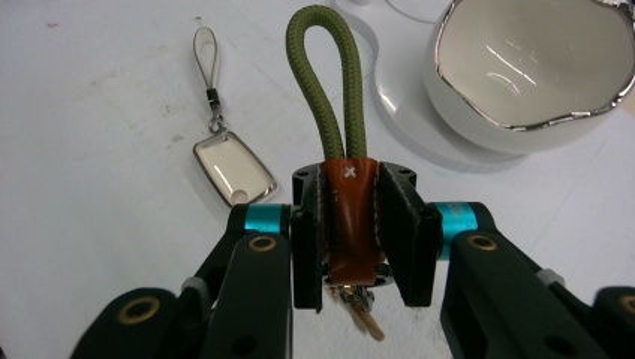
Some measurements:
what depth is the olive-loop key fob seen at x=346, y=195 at Depth: 10.2 centimetres.
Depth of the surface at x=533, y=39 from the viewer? Its depth is about 26.0 centimetres.
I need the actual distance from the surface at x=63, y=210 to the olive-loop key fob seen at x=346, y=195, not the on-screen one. That's roughly 23.5 centimetres.
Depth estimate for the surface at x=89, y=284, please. It's 21.5 centimetres away.
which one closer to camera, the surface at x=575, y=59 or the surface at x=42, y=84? The surface at x=575, y=59 sits closer.
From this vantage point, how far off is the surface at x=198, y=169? It's about 25.4 centimetres away.
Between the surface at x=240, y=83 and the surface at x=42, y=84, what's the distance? It comes to 16.8 centimetres.
